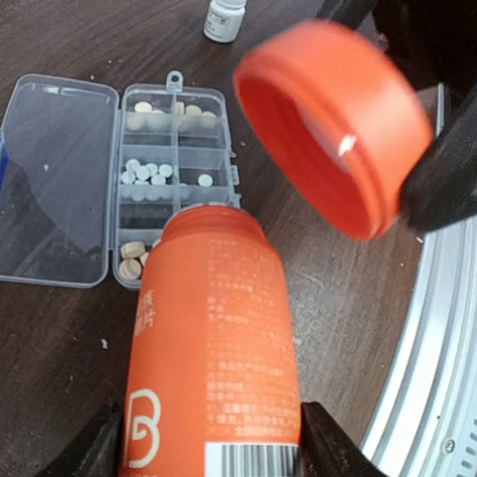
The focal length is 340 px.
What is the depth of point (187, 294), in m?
0.09
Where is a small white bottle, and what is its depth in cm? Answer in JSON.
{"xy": [225, 17], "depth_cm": 22.6}
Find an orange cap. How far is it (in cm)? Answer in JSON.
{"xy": [337, 116], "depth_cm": 4.9}
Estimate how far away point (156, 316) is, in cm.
9.2
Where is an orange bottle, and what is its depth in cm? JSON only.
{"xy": [212, 406], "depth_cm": 7.0}
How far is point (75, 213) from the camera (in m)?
0.17
